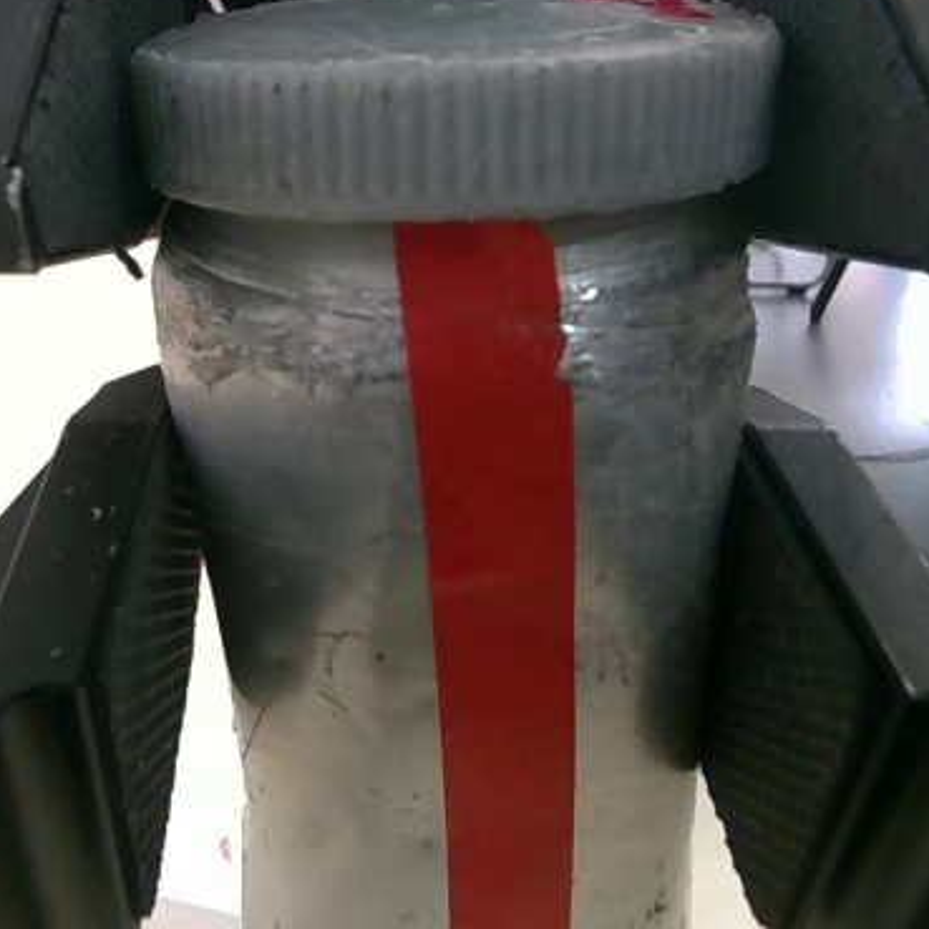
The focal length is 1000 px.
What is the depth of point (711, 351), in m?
0.068
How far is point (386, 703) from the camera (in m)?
0.074
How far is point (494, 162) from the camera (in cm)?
5.9
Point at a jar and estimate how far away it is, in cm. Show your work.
Position in the image: (451, 577)
Endpoints: (187, 456), (733, 456)
Size in the image = 733 − 187 = 546 px
True size ≈ 4.1 cm
Distance from the camera = focal length × true size ÷ size in the image = 1000 × 4.1 ÷ 546 = 7.5 cm
